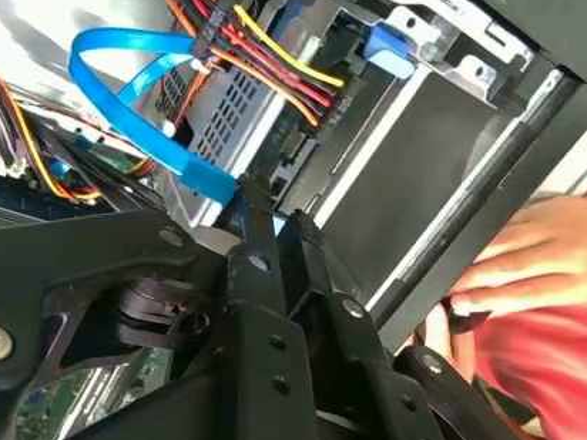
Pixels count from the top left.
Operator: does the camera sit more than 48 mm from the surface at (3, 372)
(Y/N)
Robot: Y
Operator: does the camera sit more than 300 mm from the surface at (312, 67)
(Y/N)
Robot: N
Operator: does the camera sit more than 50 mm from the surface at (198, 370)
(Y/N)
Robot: Y
